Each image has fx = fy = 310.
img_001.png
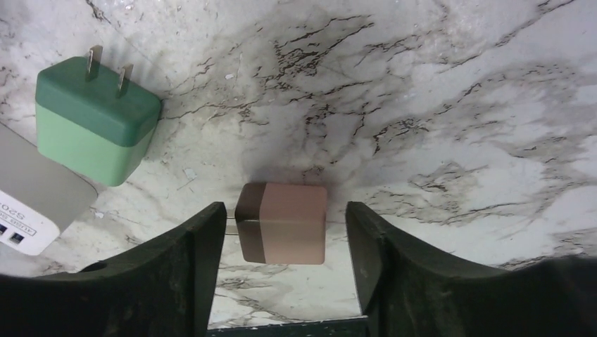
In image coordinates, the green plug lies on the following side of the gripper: left.
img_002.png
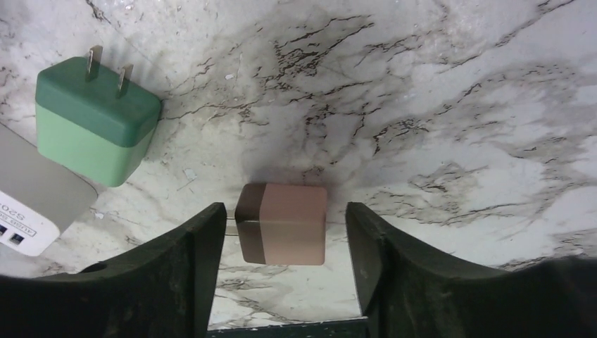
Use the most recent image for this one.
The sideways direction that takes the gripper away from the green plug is right.
